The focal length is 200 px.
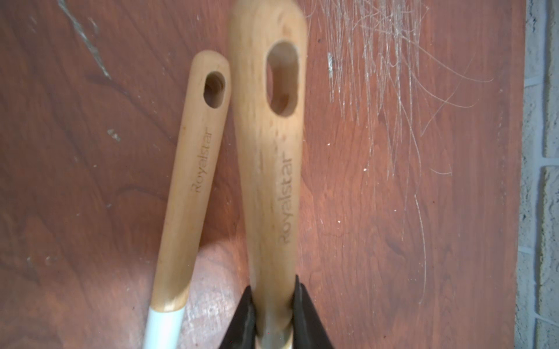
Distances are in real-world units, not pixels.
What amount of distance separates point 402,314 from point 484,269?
0.606 feet

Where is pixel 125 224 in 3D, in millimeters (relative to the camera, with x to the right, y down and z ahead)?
(-78, 22, 102)

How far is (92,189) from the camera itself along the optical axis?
95mm

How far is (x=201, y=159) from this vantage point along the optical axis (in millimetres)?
92

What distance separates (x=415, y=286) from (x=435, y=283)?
4.0 centimetres

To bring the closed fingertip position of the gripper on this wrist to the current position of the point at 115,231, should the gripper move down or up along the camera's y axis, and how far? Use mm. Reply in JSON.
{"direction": "up", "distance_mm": 26}

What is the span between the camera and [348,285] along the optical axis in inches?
6.68

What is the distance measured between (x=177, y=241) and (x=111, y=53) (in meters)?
0.09

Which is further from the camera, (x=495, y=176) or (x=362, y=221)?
(x=495, y=176)

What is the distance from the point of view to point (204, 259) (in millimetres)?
119

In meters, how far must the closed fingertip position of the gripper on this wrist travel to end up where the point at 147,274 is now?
0.07

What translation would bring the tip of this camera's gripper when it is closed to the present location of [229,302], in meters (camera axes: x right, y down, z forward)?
(-0.029, 0.024, 0.032)

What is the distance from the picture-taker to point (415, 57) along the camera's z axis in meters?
0.18

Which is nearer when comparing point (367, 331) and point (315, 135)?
point (315, 135)

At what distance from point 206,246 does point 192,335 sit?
5.2 cm

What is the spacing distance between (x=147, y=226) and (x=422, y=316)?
0.952 feet

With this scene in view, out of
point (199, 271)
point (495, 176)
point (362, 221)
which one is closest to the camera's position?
point (199, 271)

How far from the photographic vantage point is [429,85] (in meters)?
0.20

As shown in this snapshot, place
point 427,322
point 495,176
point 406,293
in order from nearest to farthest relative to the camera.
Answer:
point 406,293 < point 427,322 < point 495,176

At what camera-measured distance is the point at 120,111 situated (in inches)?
3.84

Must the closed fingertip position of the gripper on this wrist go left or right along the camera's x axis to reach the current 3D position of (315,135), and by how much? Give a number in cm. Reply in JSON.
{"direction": "right", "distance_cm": 3.0}

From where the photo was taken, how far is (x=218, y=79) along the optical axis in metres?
0.09

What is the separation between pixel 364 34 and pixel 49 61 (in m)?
0.20

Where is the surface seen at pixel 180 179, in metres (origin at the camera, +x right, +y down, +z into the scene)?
(-0.043, 0.000, 0.090)

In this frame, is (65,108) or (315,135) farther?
(315,135)

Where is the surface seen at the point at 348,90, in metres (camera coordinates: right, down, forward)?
(0.058, -0.066, 0.154)

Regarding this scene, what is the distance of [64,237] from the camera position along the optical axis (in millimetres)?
93
